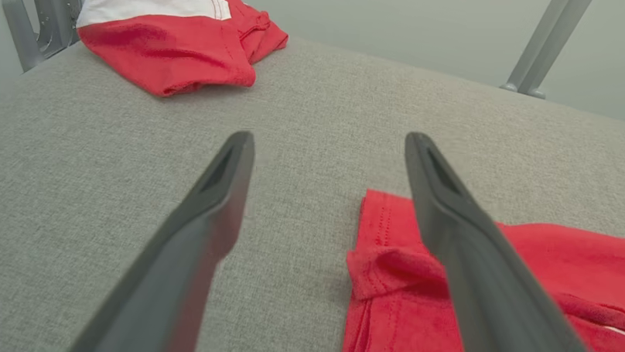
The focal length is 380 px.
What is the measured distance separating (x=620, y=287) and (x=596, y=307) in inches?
1.55

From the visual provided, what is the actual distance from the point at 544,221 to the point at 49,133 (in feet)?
1.241

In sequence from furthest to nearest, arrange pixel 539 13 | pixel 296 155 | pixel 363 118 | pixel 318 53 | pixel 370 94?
1. pixel 539 13
2. pixel 318 53
3. pixel 370 94
4. pixel 363 118
5. pixel 296 155

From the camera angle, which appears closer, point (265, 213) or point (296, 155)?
point (265, 213)

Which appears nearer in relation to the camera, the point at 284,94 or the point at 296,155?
the point at 296,155

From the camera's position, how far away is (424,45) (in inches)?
28.95

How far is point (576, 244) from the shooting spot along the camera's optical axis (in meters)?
0.255

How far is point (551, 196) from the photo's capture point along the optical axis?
309mm

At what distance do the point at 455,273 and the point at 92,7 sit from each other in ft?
1.283

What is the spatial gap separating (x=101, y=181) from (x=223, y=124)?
9.9 cm

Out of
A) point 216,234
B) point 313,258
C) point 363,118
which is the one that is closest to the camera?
point 216,234

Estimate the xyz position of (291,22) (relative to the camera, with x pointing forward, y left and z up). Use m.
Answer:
(0.747, 0.044, 0.317)

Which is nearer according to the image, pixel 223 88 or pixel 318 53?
pixel 223 88

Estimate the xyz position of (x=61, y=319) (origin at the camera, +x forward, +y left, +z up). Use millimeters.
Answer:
(198, 126, -72)

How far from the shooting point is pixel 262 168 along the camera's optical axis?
280 mm

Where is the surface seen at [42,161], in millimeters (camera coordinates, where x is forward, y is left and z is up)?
(259, 186, 10)

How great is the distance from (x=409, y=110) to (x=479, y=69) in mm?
485

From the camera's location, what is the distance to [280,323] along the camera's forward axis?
21.3 cm

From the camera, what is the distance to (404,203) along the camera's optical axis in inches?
10.18

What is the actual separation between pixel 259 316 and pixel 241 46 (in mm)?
262

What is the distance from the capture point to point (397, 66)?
1.490ft

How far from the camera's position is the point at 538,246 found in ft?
0.817

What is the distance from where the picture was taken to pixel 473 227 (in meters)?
0.076
